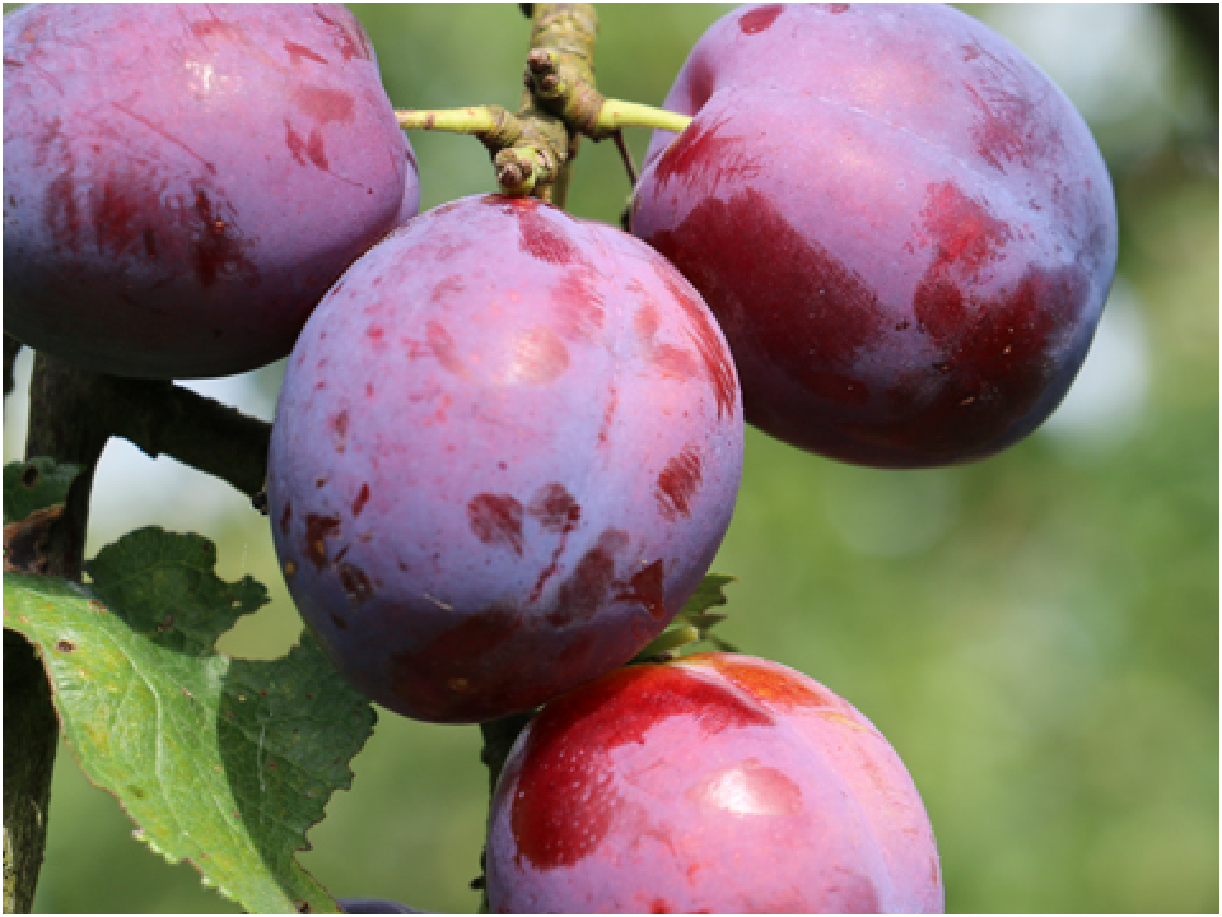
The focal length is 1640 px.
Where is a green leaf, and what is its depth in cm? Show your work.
Position in the image: (691, 622)
Edge pixels: (653, 661), (734, 576)
Apparent span = sqrt((734 - 653)^2 + (661 - 576)^2) = 117 px
Real span ≈ 1.3 cm
Depth = focal length * real span / apparent span = 1640 * 1.3 / 117 = 18.2 cm
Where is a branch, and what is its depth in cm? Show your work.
Position in the image: (189, 431)
Edge pixels: (105, 393), (266, 464)
Apparent span = sqrt((266 - 105)^2 + (464 - 393)^2) = 176 px
Real span ≈ 1.9 cm
Depth = focal length * real span / apparent span = 1640 * 1.9 / 176 = 17.7 cm
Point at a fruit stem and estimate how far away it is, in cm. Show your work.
Position in the image: (467, 123)
Edge pixels: (395, 115), (520, 128)
Apparent span = sqrt((520 - 395)^2 + (128 - 115)^2) = 126 px
Real span ≈ 1.3 cm
Depth = focal length * real span / apparent span = 1640 * 1.3 / 126 = 16.9 cm
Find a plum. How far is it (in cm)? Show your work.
Position in the image: (502, 457)
Edge pixels: (400, 711), (594, 222)
Apparent span = sqrt((594 - 400)^2 + (711 - 222)^2) = 526 px
Real span ≈ 4.5 cm
Depth = focal length * real span / apparent span = 1640 * 4.5 / 526 = 14.0 cm
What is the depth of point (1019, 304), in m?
0.167
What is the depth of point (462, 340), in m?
0.140
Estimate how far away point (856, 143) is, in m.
0.164
